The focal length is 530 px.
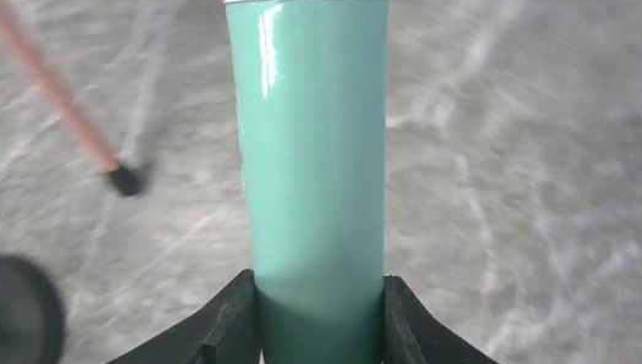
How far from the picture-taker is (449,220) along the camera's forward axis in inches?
12.51

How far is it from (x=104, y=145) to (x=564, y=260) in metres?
0.299

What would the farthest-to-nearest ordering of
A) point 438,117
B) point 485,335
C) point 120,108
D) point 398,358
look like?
point 120,108
point 438,117
point 485,335
point 398,358

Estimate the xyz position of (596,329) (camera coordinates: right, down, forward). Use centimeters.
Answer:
(15.4, 8.2, 28.4)

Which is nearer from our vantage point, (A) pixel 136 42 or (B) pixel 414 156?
(B) pixel 414 156

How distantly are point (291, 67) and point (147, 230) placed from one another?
31.4 centimetres

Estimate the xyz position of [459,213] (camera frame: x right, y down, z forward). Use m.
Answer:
(0.084, 0.019, 0.316)

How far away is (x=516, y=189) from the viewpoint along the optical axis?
30.7cm

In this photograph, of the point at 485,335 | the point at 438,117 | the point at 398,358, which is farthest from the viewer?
the point at 438,117

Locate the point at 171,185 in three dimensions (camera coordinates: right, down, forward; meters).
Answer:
(-0.107, 0.003, 0.386)

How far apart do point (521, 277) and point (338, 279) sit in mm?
217

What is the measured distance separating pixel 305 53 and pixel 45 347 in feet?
1.253

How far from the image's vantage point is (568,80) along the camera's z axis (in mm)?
304

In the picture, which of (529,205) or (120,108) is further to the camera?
(120,108)

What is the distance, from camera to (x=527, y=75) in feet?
1.025

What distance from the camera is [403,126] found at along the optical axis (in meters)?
0.334

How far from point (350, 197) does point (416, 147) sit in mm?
224

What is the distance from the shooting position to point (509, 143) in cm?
31.1

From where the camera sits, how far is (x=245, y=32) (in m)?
0.107

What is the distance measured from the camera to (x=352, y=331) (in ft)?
0.402

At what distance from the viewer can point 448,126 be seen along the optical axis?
325 millimetres

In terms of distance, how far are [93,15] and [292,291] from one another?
0.383 meters
